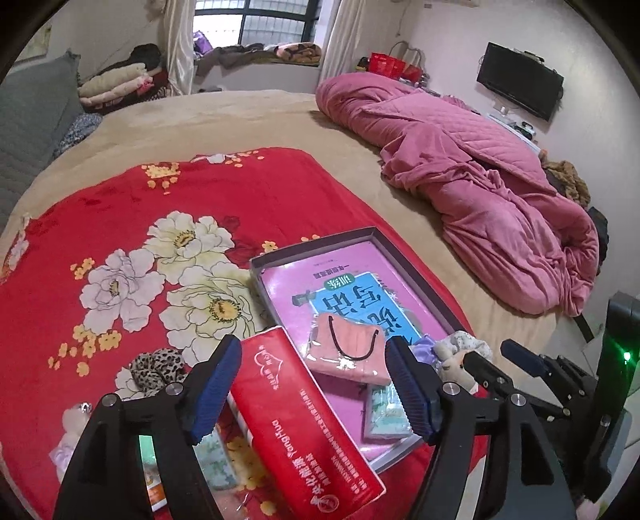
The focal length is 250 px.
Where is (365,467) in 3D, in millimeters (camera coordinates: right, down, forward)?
(39, 153, 149)

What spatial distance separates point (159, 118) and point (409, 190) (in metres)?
1.096

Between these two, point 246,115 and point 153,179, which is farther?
point 246,115

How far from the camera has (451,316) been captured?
32.2 centimetres

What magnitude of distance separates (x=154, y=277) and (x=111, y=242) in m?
0.141

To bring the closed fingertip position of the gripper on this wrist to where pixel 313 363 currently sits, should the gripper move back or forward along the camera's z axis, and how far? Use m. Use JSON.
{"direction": "forward", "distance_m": 0.113}

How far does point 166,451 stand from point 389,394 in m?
0.240

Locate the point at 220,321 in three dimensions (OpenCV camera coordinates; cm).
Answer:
(-12.1, 6.0, 29.2)

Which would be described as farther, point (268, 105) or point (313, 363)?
point (268, 105)

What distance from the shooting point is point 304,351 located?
286 mm

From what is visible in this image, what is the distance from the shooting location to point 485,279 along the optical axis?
42.2 centimetres

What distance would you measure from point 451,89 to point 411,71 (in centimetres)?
62.0

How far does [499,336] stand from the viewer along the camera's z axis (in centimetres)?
36.1

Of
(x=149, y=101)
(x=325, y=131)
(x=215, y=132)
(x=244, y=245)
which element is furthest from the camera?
(x=149, y=101)

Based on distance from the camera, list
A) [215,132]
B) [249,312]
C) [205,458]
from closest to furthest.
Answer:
[205,458] → [249,312] → [215,132]

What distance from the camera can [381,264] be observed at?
0.401 metres

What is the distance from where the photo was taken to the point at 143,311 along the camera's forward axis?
0.277m

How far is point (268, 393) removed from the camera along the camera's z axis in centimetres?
17.6

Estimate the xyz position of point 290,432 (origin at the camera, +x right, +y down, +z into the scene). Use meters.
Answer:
(-0.019, 0.120, 0.159)

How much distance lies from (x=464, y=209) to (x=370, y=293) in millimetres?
298

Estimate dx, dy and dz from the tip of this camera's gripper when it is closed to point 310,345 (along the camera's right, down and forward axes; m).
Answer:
(-0.006, 0.044, 0.131)

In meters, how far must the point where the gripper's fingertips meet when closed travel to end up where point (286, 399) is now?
0.081

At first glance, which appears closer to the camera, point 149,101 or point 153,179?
point 153,179

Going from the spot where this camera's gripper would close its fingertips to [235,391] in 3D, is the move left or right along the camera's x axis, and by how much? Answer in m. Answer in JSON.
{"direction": "left", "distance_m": 0.063}

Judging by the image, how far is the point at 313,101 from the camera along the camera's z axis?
1.208 m

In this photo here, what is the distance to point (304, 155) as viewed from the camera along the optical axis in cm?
61.2

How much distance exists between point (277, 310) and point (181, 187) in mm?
354
